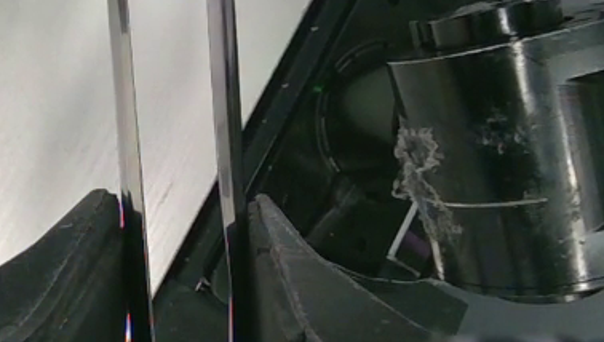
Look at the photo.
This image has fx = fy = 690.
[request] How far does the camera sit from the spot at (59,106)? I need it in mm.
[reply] 255 mm.
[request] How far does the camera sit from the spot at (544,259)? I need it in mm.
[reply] 185 mm.
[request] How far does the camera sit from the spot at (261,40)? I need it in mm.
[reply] 290 mm.
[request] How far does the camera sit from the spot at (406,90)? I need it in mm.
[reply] 193 mm.
